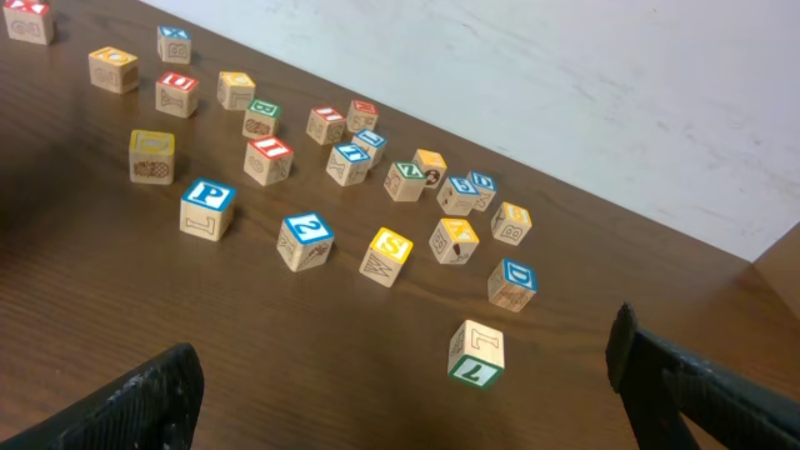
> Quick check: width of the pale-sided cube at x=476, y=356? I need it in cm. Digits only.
4.0
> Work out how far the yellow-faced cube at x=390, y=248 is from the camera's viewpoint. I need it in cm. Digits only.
31.9
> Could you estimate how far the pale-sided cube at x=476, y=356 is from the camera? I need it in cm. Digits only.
26.9
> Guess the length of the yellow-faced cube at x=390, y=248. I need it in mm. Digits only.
41
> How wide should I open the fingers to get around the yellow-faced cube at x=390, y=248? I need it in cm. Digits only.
2.8
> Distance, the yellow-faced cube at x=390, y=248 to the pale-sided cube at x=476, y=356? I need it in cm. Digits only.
10.3
